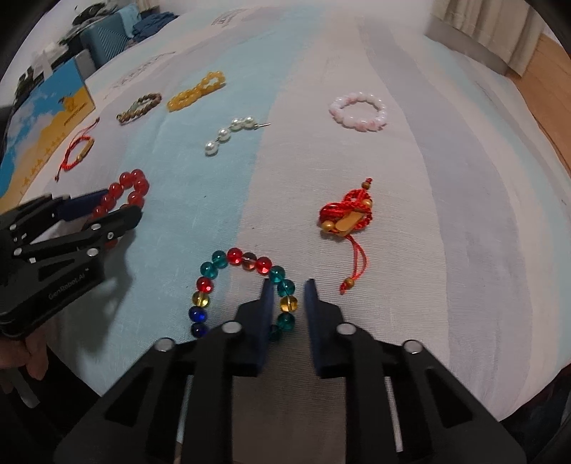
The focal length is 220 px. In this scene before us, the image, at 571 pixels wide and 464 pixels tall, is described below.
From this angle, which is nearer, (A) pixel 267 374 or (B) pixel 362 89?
(A) pixel 267 374

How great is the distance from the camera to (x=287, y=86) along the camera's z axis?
227mm

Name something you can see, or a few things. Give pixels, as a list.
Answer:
- multicoloured bead bracelet (237, 287)

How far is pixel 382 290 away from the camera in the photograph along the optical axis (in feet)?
0.408

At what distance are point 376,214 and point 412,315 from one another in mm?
74

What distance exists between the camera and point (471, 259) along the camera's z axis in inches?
5.34

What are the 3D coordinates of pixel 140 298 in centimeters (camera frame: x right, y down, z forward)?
(-9.8, 4.3, 11.4)

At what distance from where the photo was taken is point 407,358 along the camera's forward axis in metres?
0.058

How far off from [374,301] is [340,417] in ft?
0.241

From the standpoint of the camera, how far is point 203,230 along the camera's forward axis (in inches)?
5.39

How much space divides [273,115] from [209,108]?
75 mm

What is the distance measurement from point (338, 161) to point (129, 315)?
19.1 centimetres

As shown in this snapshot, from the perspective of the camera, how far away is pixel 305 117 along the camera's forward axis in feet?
0.629

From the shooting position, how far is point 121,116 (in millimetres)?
187

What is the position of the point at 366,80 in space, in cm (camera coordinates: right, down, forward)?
(11.4, -23.1, 26.3)

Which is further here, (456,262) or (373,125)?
(373,125)

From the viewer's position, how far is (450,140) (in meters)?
0.206

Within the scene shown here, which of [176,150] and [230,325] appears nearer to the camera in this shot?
[230,325]
